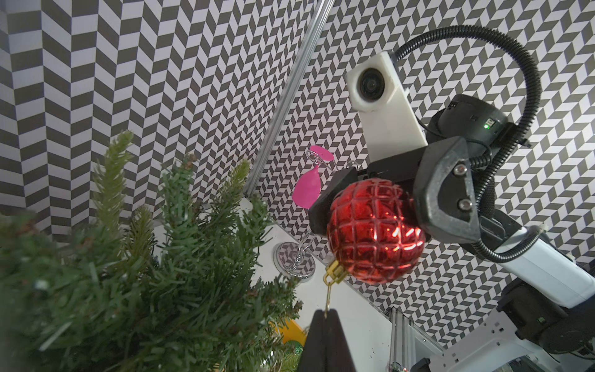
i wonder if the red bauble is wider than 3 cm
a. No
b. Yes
b.
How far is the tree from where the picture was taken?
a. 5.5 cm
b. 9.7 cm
b.
